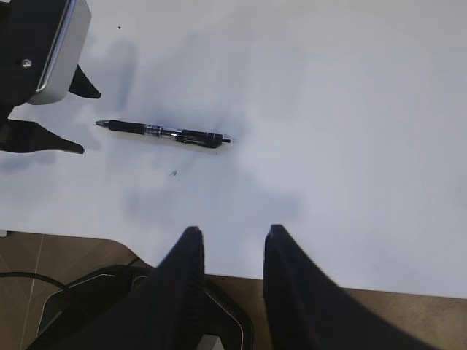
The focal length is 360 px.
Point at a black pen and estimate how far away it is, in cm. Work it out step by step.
Position in the image: (209, 140)
Opposite edges: (96, 124), (227, 143)
Size in the image = √((227 - 96)² + (143 - 124)²) = 132 px
True size ≈ 14.4 cm
Depth = focal length × true size / size in the image = 360 × 14.4 / 132 = 39.3 cm
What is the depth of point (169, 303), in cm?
7.5
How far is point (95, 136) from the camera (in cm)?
39.2
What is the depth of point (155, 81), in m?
0.40
